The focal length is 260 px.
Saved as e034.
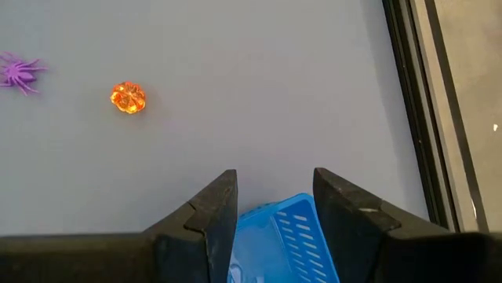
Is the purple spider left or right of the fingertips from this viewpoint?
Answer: left
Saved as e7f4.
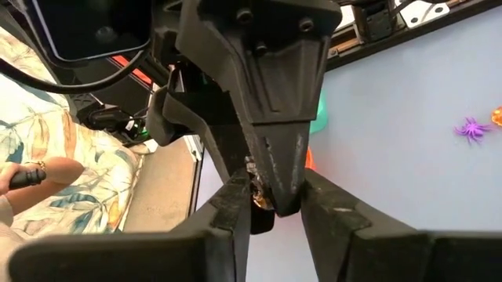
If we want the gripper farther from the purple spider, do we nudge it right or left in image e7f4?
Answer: left
